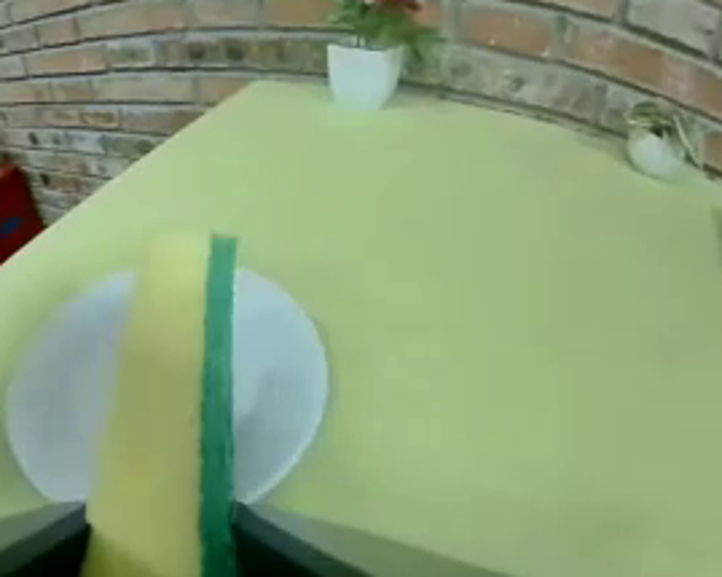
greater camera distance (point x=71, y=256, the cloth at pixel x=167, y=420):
Point x=71, y=256
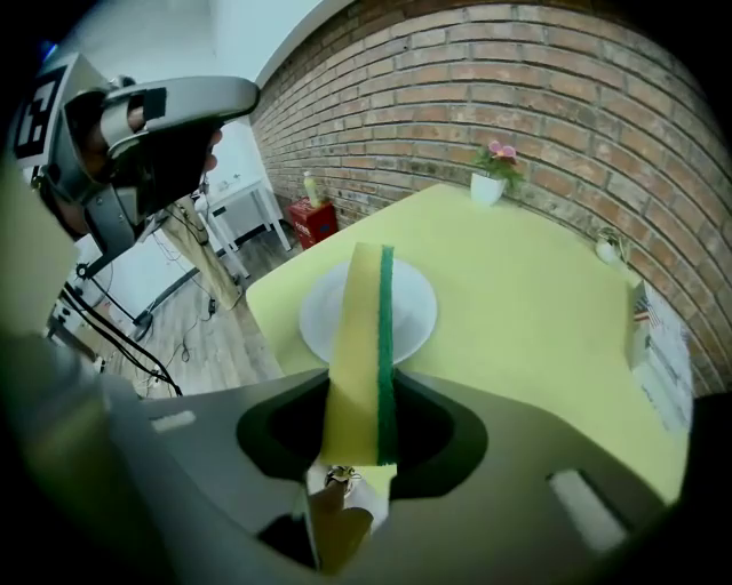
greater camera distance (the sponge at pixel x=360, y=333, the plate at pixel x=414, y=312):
The plate
